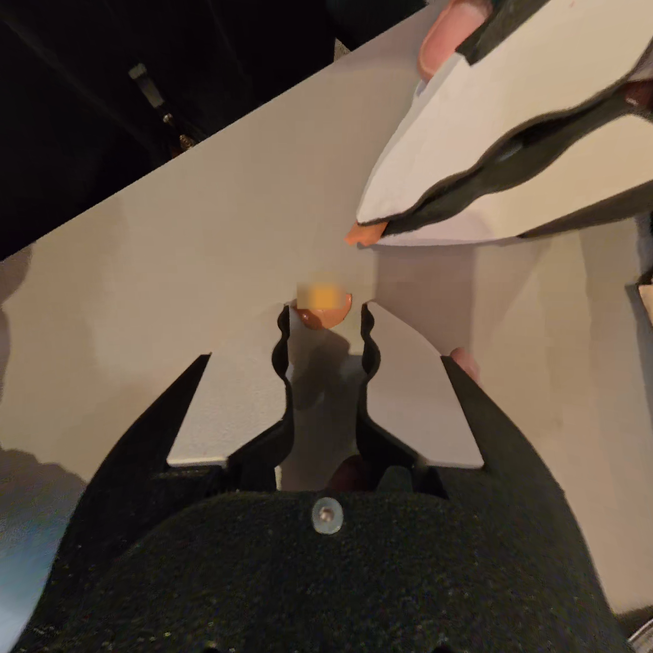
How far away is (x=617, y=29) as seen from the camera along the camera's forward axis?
6.4cm

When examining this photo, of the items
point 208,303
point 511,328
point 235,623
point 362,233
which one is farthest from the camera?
point 208,303

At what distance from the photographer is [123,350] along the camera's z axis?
6.48 inches

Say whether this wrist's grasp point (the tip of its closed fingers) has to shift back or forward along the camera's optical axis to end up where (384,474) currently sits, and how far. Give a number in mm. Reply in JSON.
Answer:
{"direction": "back", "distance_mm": 84}

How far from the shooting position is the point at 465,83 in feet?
0.240

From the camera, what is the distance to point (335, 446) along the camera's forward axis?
148 millimetres

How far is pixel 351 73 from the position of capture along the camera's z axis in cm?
15.3

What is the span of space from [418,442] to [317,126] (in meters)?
0.169

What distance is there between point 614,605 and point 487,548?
165 mm

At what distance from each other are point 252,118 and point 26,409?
22.5cm

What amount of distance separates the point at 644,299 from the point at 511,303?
0.171ft

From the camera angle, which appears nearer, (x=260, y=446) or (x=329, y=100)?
(x=260, y=446)

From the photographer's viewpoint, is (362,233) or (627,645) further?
(362,233)

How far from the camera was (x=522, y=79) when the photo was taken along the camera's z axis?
0.072 metres

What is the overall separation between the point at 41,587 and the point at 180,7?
327 mm

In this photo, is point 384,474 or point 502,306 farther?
point 502,306

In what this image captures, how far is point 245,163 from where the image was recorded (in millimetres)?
159

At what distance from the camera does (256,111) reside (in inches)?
6.28

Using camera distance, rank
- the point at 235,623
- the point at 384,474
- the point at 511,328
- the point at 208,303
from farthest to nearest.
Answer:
the point at 208,303 > the point at 511,328 > the point at 384,474 > the point at 235,623

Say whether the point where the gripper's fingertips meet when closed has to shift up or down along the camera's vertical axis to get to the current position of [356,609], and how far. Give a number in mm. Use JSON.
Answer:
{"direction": "down", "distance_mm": 51}

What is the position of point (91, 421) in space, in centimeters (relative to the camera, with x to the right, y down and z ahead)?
(-14.1, 5.7, 16.5)

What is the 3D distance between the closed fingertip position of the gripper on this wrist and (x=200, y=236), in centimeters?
8.7

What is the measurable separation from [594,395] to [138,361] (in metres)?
0.244

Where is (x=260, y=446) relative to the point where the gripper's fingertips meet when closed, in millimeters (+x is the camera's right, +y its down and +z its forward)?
(-16, 39, -77)

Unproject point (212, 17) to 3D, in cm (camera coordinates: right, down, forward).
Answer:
(-5.9, -15.9, 14.1)

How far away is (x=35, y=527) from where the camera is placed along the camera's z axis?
0.166 m

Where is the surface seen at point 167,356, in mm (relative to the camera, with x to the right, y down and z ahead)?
(-93, 17, 161)
